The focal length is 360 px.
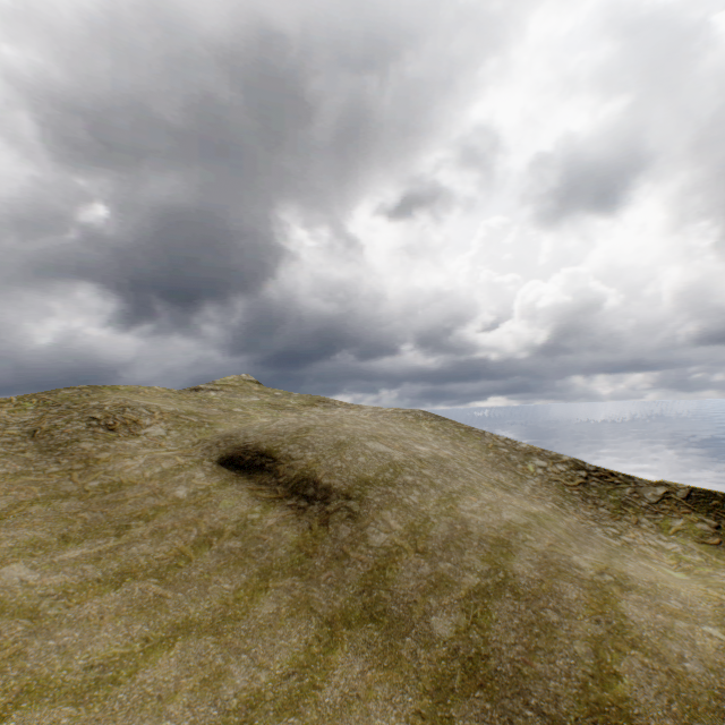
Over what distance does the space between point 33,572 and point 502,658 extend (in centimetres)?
1327

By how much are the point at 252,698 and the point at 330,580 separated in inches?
155

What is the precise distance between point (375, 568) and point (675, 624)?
27.9 feet

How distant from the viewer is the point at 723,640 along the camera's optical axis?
9391 millimetres

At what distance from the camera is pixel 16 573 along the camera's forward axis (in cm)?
1035

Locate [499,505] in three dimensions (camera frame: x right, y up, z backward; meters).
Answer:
(6.53, -6.85, -17.33)

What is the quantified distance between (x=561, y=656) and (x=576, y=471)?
2458cm

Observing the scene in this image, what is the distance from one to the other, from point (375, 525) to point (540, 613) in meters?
6.06

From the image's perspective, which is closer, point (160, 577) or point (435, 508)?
point (160, 577)

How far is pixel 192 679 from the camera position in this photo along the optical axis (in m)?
8.30

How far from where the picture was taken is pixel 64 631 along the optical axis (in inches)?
345

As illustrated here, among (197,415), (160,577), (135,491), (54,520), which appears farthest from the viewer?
(197,415)

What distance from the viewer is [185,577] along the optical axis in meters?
11.6

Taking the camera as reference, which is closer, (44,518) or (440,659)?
(440,659)

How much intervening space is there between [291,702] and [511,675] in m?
5.26

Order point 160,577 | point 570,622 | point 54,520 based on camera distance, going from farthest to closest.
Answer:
point 54,520
point 160,577
point 570,622

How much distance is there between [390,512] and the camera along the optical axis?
15031 mm

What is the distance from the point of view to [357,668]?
9039 millimetres

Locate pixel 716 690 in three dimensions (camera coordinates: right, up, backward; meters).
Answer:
(7.98, -7.39, -8.17)

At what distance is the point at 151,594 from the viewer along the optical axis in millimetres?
10664

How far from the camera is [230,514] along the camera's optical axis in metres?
15.1

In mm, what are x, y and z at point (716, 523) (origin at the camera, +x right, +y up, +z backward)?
(23834, -10868, -24406)

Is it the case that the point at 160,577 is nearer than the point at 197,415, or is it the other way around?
the point at 160,577
